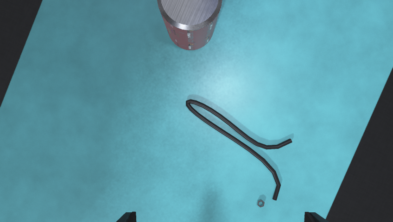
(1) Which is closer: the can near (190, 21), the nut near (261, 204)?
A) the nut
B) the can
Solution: B) the can
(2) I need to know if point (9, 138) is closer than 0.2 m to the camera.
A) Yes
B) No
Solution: B) No
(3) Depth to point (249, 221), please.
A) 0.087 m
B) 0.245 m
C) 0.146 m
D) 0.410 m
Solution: D) 0.410 m
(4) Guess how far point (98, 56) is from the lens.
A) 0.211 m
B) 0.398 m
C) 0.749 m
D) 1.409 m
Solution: B) 0.398 m
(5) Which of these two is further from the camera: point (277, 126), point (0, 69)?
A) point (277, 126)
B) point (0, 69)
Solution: B) point (0, 69)
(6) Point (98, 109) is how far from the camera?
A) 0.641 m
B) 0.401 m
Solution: B) 0.401 m
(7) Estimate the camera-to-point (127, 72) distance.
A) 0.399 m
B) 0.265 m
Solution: A) 0.399 m
